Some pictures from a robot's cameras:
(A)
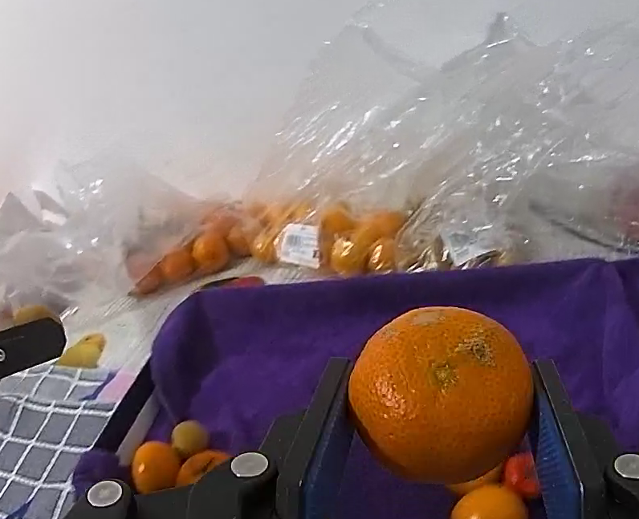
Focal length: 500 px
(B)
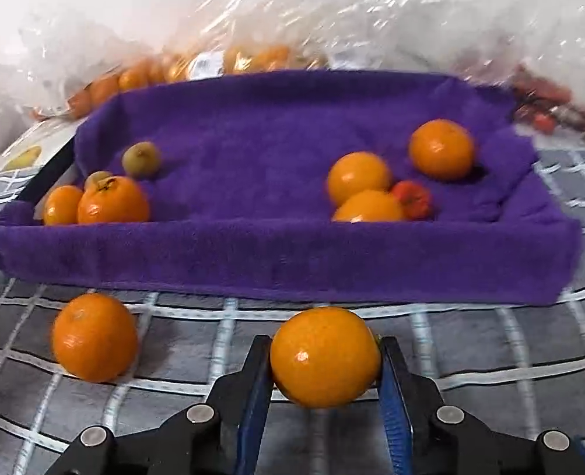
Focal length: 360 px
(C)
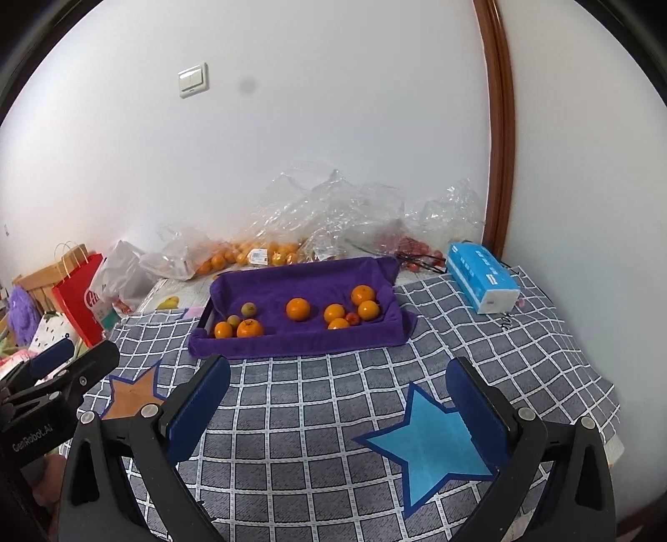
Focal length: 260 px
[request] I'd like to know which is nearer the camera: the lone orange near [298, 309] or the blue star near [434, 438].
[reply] the blue star
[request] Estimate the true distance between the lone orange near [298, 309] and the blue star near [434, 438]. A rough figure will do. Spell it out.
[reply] twenty-eight centimetres
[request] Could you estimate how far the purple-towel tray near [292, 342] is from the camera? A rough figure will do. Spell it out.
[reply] thirty-six centimetres
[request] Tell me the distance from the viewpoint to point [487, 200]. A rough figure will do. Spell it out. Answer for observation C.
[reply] sixty-three centimetres
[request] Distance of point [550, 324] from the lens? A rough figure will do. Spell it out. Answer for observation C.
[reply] thirty-five centimetres
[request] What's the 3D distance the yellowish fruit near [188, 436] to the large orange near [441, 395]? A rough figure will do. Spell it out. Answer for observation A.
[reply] twenty-four centimetres
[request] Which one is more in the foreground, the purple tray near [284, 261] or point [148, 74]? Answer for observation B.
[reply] the purple tray near [284, 261]
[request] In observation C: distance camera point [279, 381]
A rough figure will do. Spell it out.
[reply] thirty-three centimetres
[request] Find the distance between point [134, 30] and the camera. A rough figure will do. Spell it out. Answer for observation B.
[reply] forty-four centimetres
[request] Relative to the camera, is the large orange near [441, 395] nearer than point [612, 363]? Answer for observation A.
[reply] yes
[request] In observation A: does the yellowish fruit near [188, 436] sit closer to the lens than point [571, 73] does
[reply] no
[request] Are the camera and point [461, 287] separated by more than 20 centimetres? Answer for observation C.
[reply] yes
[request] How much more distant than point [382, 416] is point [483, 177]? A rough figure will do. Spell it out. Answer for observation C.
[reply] thirty-two centimetres
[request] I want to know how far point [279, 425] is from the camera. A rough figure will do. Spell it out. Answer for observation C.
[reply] twenty-seven centimetres
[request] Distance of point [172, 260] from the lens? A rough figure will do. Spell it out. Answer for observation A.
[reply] fifty-one centimetres
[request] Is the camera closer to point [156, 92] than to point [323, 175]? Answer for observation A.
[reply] no
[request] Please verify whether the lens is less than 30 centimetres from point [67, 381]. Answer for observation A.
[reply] no
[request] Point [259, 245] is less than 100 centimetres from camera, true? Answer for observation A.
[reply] yes
